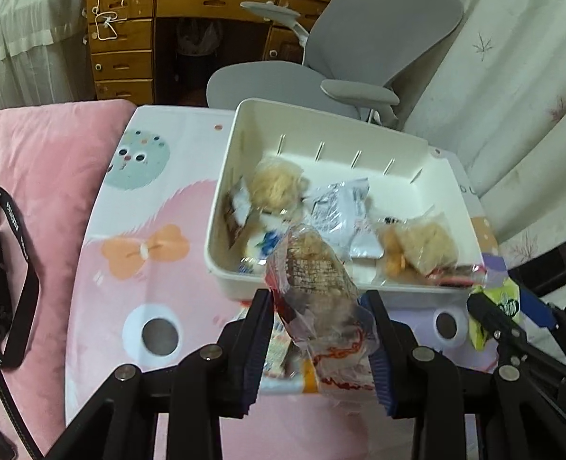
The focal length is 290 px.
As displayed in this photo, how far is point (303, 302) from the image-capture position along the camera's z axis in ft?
0.409

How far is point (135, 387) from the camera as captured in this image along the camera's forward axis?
0.062m

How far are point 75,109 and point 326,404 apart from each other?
80.1 cm

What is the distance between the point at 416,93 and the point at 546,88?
0.388 metres

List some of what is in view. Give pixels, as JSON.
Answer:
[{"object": "clear-wrapped pastry", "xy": [315, 283]}]

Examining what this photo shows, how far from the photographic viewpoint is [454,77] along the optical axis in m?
0.517

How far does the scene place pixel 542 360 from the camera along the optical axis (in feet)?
0.352

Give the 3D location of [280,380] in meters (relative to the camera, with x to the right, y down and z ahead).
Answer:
(-0.005, 0.143, 0.253)

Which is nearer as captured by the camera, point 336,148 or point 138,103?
point 336,148

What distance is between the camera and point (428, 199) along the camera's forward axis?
421mm

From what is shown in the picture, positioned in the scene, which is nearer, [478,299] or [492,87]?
[478,299]

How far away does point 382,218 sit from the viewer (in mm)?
362

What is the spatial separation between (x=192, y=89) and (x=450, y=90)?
139.7 centimetres

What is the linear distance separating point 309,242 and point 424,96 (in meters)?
0.677

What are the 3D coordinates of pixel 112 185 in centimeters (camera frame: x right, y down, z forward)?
(-23.5, -5.9, 34.8)

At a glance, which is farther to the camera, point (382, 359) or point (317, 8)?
point (317, 8)

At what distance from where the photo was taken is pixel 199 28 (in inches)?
48.00

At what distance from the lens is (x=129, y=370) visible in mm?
68
